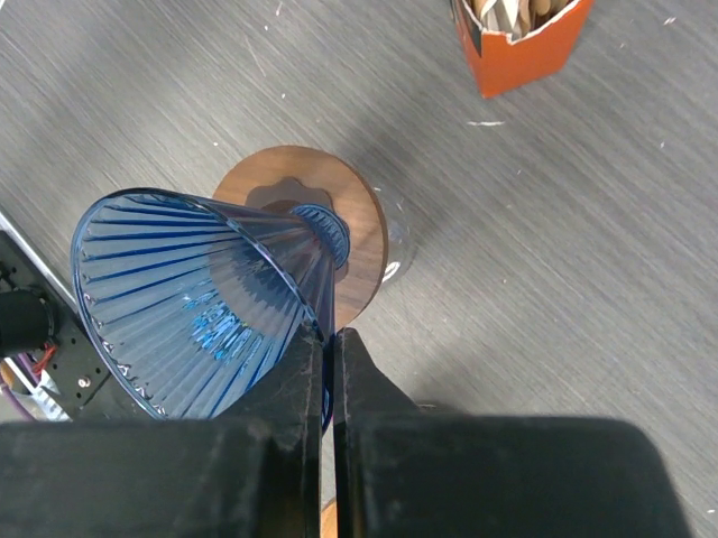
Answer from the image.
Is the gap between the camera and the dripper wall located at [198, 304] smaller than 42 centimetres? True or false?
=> true
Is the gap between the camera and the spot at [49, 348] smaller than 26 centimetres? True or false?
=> false
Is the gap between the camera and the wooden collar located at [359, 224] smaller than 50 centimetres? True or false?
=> true
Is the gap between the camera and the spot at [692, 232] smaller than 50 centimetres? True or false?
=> true
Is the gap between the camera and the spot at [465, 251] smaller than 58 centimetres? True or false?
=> true
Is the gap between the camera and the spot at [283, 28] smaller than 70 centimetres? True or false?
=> true
